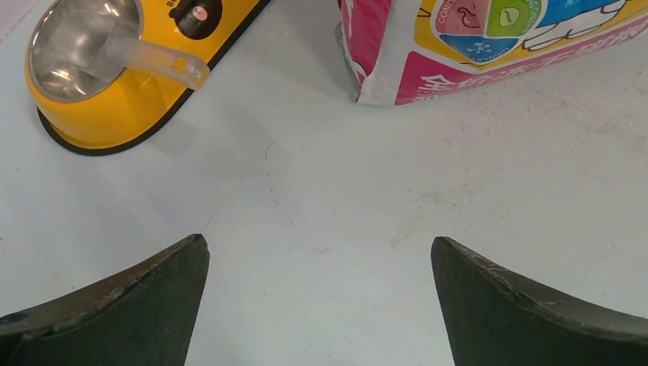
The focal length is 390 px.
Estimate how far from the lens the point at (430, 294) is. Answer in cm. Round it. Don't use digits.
thirty centimetres

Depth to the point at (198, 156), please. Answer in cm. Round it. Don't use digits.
thirty-eight centimetres

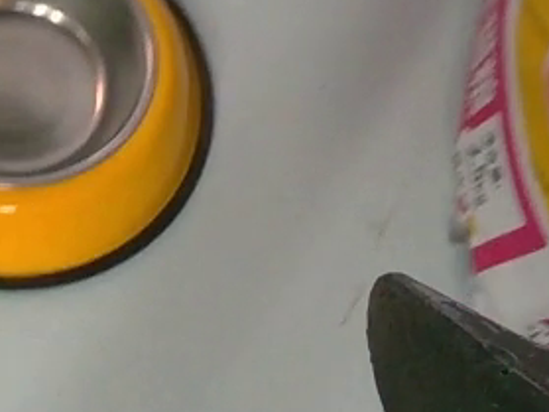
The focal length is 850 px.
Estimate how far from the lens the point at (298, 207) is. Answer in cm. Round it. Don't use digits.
forty-six centimetres

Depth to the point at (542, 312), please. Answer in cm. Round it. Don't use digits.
forty-one centimetres

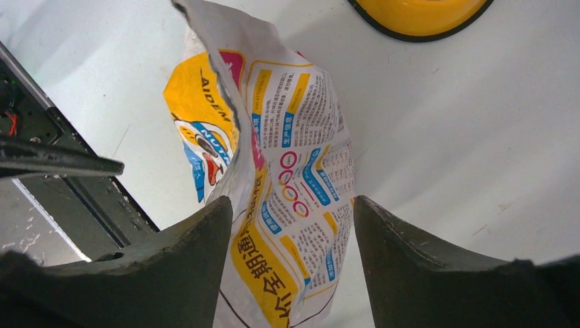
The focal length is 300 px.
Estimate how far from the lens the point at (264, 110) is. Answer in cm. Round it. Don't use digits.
twenty-four centimetres

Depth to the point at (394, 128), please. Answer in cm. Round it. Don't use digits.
forty-two centimetres

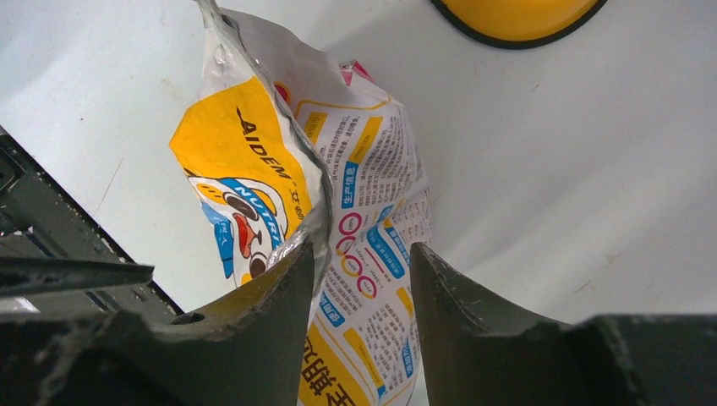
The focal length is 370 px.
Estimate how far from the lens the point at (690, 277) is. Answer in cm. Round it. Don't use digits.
forty-four centimetres

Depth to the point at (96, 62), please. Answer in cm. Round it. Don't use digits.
thirty-seven centimetres

